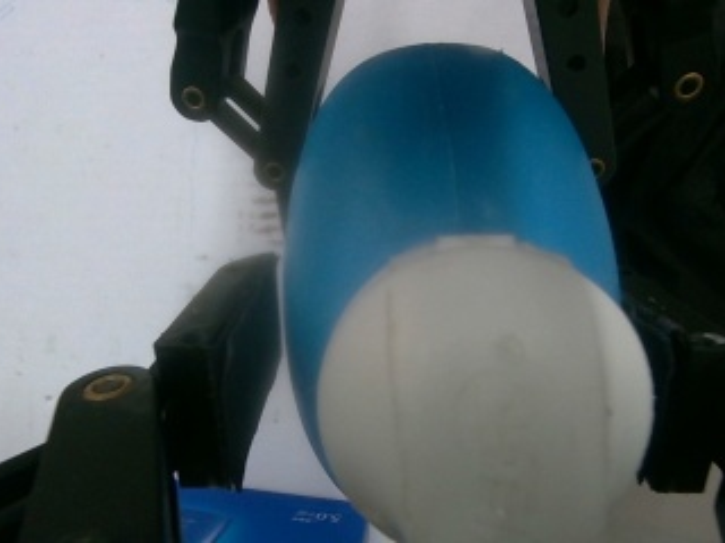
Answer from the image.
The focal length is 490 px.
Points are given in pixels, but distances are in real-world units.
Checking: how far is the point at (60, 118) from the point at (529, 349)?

44.6 centimetres

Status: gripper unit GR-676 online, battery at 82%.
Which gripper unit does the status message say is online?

The status message says gripper unit GR-676 is online.

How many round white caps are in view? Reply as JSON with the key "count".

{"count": 1}

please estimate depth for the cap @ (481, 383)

5.7 centimetres

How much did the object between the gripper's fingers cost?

Can't tell from the photo.

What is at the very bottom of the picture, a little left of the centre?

It is a flat blue item with small pale printing on it, partly cut off by the edge of the picture.

